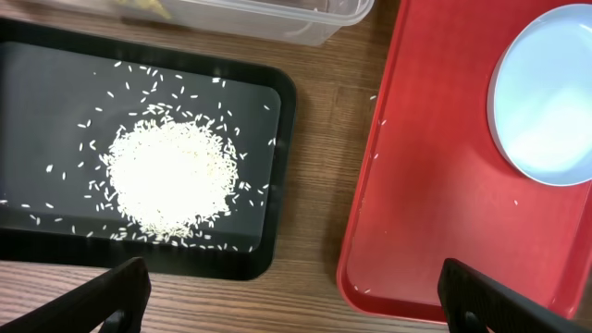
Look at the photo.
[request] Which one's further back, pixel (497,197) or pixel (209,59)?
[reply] Pixel (497,197)
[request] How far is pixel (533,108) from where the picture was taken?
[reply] 32.5 cm
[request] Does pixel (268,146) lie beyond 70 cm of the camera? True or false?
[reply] False
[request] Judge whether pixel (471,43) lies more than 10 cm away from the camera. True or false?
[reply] True
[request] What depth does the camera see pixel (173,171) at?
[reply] 28.2 cm
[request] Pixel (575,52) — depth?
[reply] 32.4 cm
